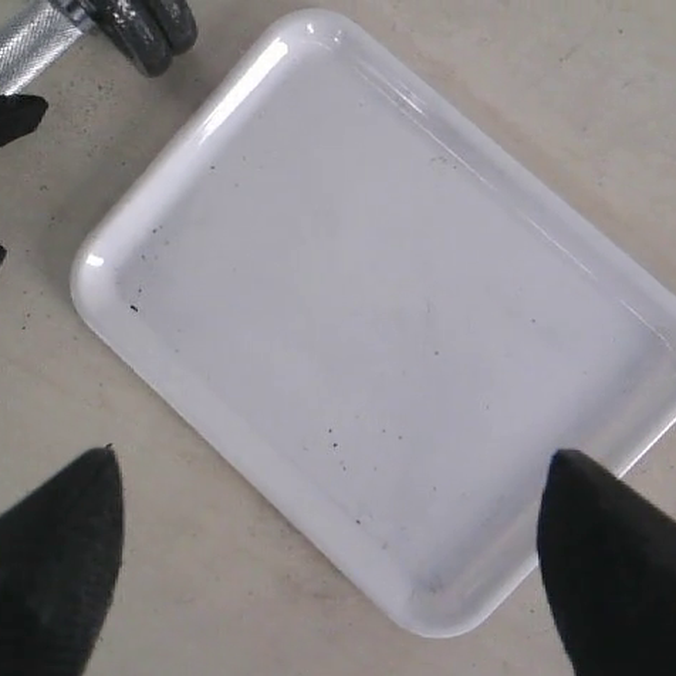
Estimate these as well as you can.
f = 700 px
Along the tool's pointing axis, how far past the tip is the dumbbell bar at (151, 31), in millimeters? around 204 mm
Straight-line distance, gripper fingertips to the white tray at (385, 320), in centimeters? around 21.6 cm
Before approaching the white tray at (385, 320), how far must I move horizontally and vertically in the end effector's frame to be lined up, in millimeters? right 24 mm / down 48 mm
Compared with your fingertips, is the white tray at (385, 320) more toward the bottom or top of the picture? top
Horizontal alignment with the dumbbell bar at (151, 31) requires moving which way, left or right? left
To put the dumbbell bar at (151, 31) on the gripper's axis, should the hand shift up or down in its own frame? up
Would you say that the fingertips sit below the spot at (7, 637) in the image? no
